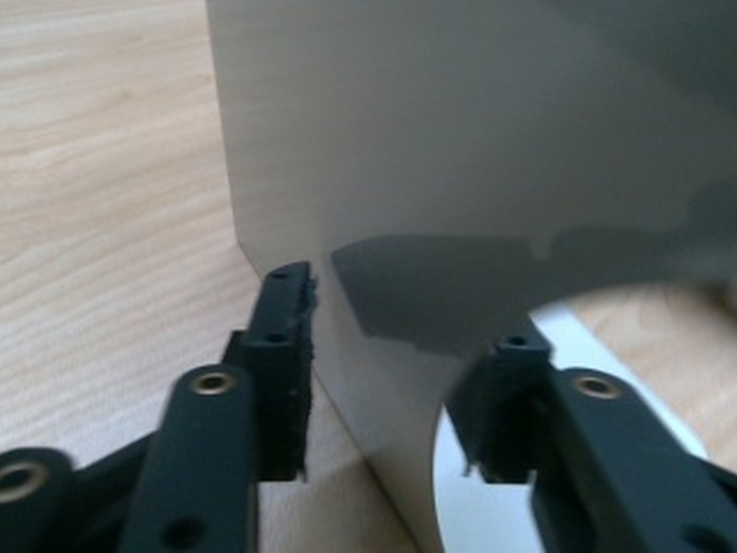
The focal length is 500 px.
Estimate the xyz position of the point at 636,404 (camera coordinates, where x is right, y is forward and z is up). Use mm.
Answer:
(36, 70, -17)

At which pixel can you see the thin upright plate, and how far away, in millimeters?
(480, 148), 63 millimeters

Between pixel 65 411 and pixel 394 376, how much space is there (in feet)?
0.315

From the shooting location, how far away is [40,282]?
156 millimetres

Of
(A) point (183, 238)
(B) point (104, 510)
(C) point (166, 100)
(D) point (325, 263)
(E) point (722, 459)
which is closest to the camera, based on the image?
(B) point (104, 510)

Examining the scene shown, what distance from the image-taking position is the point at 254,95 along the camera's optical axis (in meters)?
0.118

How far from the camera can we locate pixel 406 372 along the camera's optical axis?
89 millimetres

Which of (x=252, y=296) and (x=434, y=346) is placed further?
(x=252, y=296)

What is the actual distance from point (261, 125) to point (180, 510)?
9.4 centimetres

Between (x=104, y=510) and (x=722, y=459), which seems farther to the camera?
(x=722, y=459)

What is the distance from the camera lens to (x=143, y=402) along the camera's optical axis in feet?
0.437

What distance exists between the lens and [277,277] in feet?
0.319

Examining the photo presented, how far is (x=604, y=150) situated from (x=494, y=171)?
14 mm

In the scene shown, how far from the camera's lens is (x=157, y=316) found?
0.501 feet

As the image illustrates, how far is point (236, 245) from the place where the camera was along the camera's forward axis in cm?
17.7

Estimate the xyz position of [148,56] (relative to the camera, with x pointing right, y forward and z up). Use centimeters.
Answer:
(-12.2, 26.6, 12.2)

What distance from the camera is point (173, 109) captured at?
234mm
